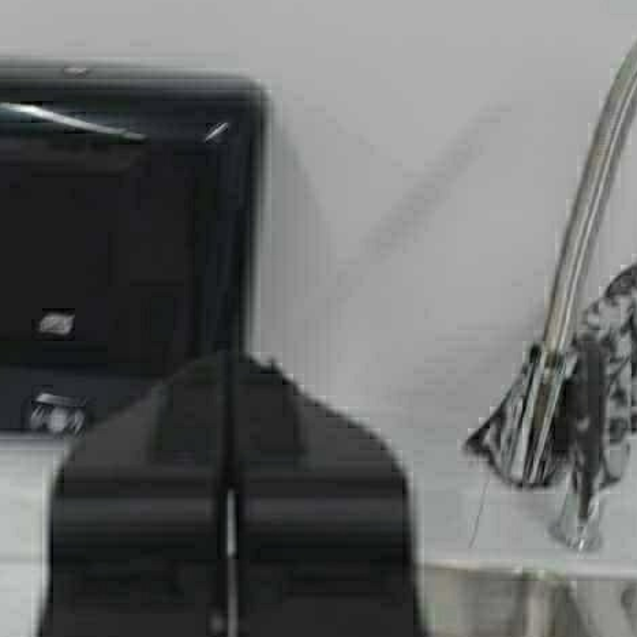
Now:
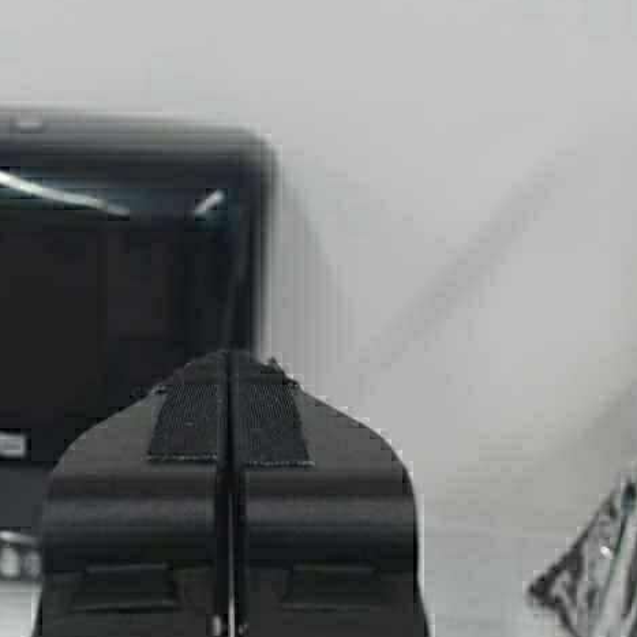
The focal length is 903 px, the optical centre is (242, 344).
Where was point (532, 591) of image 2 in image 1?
[468, 442]
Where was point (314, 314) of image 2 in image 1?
[300, 232]
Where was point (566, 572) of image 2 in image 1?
[494, 425]
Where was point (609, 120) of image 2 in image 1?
[539, 70]
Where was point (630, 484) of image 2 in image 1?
[536, 345]
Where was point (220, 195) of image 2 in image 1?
[224, 126]
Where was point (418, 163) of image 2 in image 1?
[384, 106]
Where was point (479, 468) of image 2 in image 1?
[438, 362]
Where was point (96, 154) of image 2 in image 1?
[127, 95]
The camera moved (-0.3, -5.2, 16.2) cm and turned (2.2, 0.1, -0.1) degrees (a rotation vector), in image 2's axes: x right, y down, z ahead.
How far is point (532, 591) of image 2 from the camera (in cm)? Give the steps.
In image 1: (468, 442)
Lens distortion: small
With the camera's turn undone = (468, 442) rotated by (-2.2, -0.1, 0.1) degrees = (467, 478)
Parallax in y = 478 - 591 = -113 px
Pixels from centre = 478 - 344 = 134 px
Depth = (focal length * move down - pixels from centre * move ahead) / parallax = (903 * (-5.2) - 134 * 16.2) / (-113) = (-4695.6 - 2170.8) / (-113) = -6866.4 / (-113) = 60.8 cm
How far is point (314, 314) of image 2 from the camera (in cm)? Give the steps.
In image 1: (300, 232)
Lens distortion: small
With the camera's turn undone = (300, 232) rotated by (-2.2, -0.1, 0.1) degrees = (298, 267)
Parallax in y = 267 - 314 = -47 px
Pixels from centre = 267 - 344 = -77 px
Depth = (focal length * move down - pixels from centre * move ahead) / parallax = (903 * (-5.2) - (-77) * 16.2) / (-47) = (-4695.6 - (-1247.4)) / (-47) = -3448.2 / (-47) = 73.4 cm
